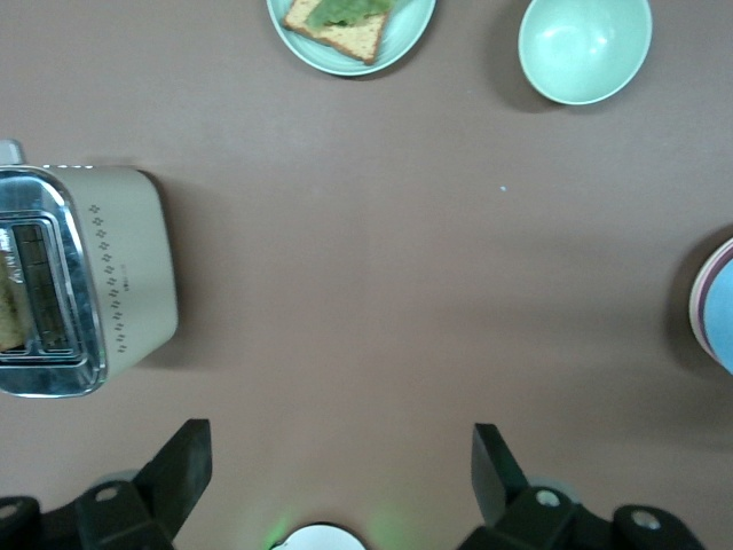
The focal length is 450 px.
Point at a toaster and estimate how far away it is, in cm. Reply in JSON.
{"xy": [85, 249], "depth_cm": 45.8}
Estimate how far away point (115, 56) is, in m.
0.566
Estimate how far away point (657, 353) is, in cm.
59.1
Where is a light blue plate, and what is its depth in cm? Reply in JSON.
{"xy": [408, 22], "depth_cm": 52.4}
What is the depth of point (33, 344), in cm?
48.7
